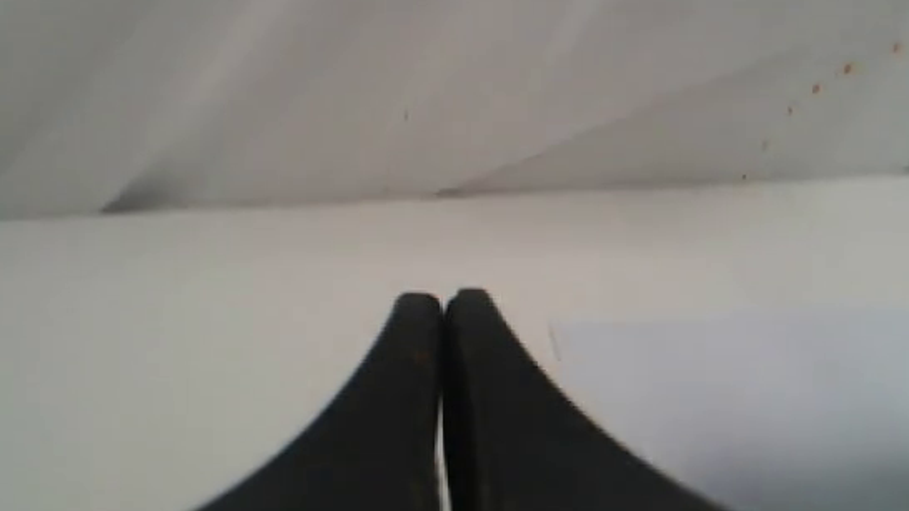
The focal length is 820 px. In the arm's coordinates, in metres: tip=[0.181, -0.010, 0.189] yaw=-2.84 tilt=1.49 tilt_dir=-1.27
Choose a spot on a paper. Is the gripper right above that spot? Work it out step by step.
Paper: pixel (756, 420)
Spot straight below the gripper: below the picture
Offset right in the picture ≈ 0.177 m
Offset up in the picture ≈ 0.259 m
Picture right, in the arm's axes = (cos(yaw), sin(yaw)) = (cos(-2.84), sin(-2.84)) = (-0.955, -0.297)
Picture up, in the arm's axes = (-sin(yaw), cos(yaw)) = (0.297, -0.955)
Move = offset right × picture right + offset up × picture up = 0.177 × (-0.955, -0.297) + 0.259 × (0.297, -0.955) = (-0.092, -0.300) m
New position = tip + move = (0.181, -0.010) + (-0.092, -0.300) = (0.089, -0.310) m
Length of the move = √((-0.092)² + (-0.300)²) = 0.314 m
Lined up (within 0.02 m)? 0.314 ≥ 0.02, so no
